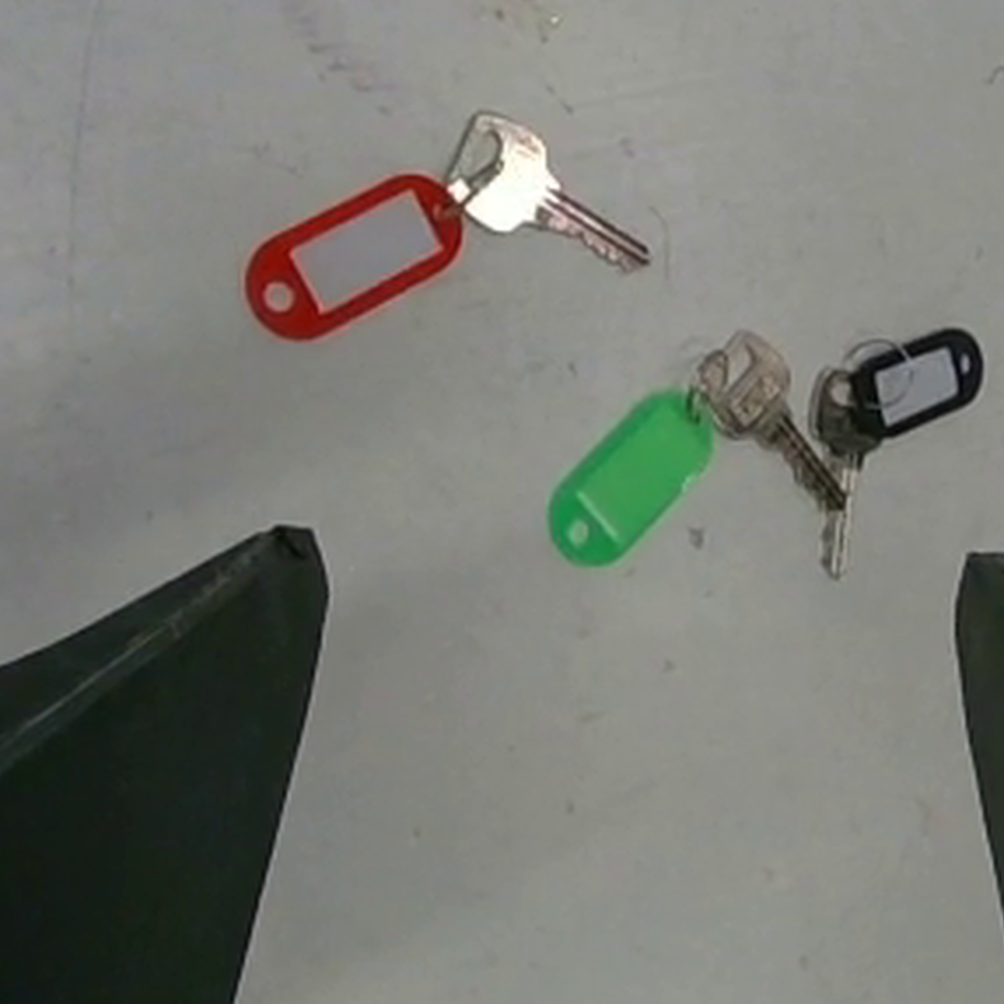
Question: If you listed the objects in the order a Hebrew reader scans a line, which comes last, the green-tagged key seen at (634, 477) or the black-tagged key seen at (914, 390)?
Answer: the green-tagged key

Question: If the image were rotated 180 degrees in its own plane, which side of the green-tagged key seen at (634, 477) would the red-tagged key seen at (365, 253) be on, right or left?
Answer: right

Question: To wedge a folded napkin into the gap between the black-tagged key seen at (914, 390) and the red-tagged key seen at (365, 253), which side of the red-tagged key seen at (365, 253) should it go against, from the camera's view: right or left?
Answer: right

